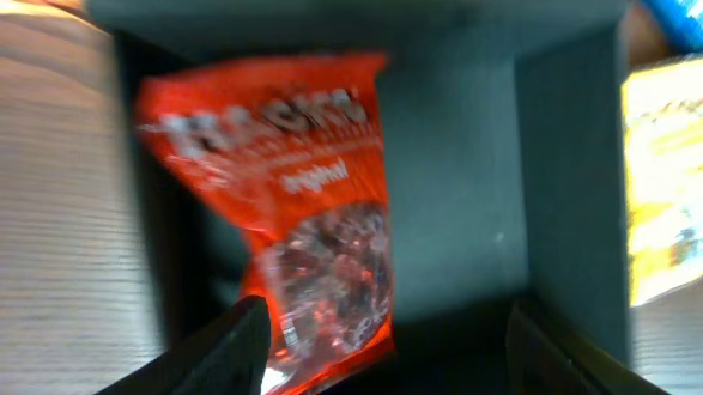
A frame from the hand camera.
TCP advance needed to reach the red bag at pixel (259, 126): 7.4 cm
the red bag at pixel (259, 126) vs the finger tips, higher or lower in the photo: higher
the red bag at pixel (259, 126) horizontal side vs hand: left
